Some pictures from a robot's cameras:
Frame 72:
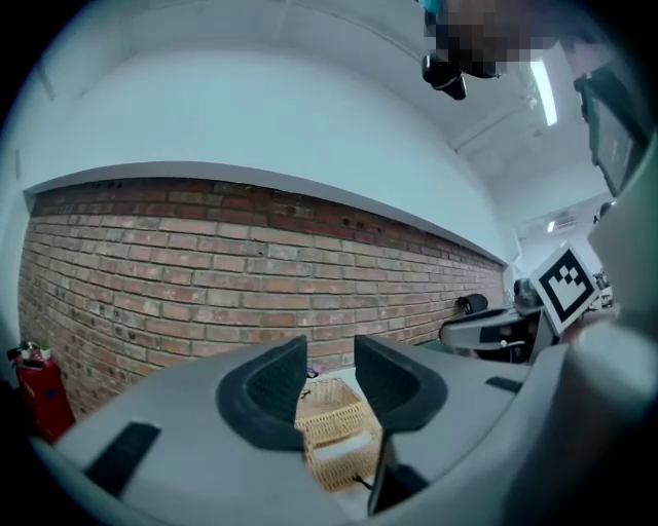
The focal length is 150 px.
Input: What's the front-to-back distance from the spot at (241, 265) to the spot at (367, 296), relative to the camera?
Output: 16.8 centimetres.
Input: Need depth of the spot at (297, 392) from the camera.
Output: 9.2 centimetres.
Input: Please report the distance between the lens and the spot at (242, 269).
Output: 47.9 centimetres.
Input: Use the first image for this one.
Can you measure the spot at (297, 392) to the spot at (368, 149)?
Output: 85.7 centimetres.
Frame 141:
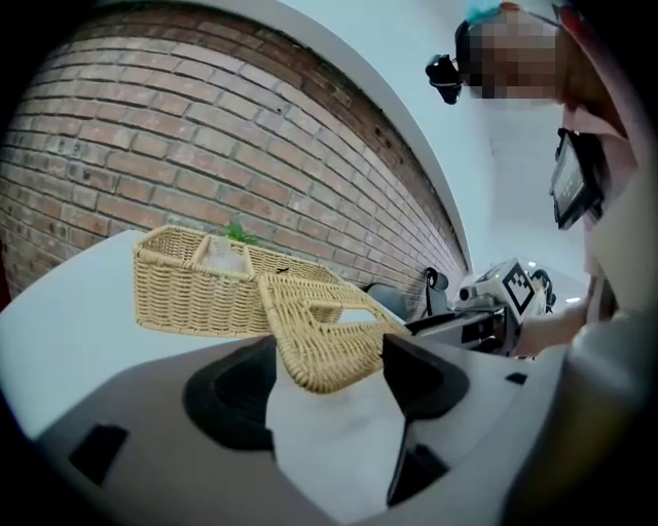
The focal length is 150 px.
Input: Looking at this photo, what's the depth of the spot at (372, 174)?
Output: 55.5 centimetres.
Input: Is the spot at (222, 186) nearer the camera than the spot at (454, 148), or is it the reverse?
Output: The spot at (222, 186).
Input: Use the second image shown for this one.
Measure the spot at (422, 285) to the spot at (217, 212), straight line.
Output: 143.6 centimetres.
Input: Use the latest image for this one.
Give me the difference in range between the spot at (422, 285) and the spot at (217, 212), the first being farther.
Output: 87.6 centimetres.
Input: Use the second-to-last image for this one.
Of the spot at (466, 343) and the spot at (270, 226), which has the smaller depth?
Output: The spot at (466, 343).
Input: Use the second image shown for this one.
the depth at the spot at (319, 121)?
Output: 38.3 centimetres.
